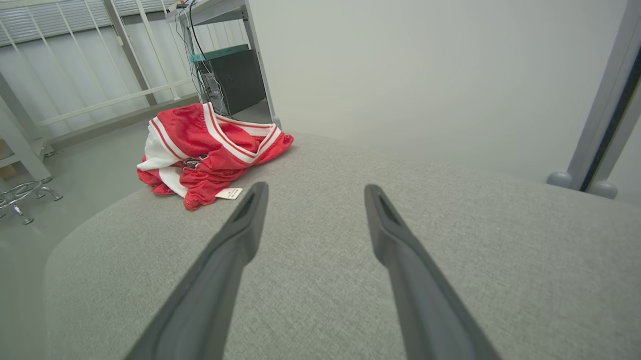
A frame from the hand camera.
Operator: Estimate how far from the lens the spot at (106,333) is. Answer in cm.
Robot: 20.7 cm.
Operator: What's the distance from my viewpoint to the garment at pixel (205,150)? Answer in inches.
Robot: 13.7 in.
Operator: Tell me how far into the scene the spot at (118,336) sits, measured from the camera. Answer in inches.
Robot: 8.0 in.
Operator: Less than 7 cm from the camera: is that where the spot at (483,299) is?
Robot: No.
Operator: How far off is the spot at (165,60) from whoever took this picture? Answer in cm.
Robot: 263.0 cm.
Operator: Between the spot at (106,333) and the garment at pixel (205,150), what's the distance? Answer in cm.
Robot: 22.8 cm.
